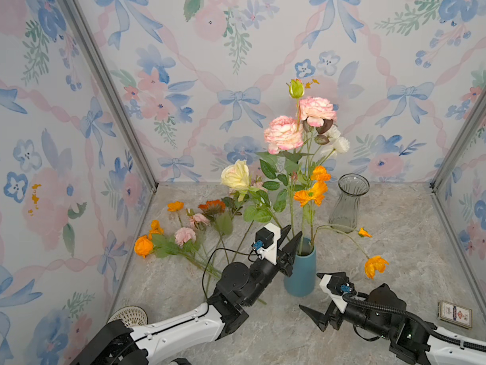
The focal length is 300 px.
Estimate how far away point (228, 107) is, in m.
1.007
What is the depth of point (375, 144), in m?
1.131
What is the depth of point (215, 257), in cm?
101.1
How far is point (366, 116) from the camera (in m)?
1.038
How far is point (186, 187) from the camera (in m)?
1.226
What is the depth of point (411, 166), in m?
1.203
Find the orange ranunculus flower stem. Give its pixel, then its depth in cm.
(155, 241), 101.0 cm
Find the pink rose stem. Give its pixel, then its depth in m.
(181, 235), 0.996 m
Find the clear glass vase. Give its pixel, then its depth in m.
(344, 216), 1.114 m
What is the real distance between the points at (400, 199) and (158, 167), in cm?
98.4
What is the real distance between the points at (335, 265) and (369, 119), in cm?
52.3
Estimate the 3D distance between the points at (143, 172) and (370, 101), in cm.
89.5
